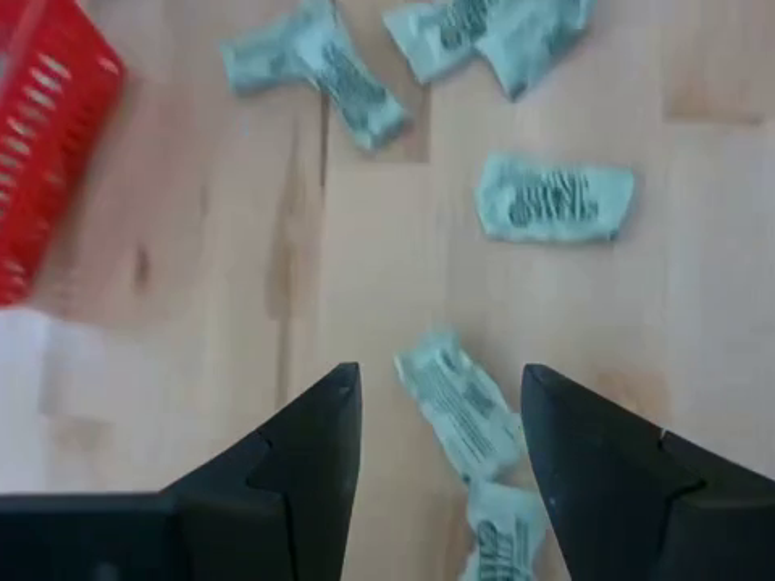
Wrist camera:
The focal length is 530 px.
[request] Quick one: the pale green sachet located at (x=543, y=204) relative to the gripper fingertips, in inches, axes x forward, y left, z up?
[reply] (3.3, -1.7, 2.1)
